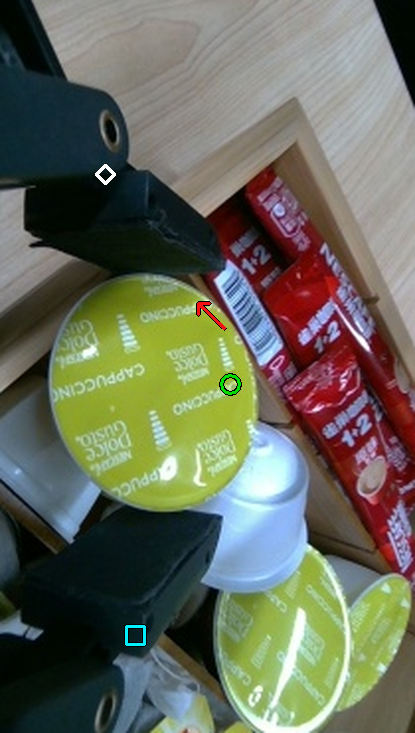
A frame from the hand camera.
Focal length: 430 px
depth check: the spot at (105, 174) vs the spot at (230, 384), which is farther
the spot at (230, 384)
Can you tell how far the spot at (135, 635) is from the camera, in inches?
2.5 inches
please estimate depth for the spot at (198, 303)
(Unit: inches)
3.6 inches
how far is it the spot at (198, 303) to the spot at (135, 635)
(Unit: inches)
2.4 inches
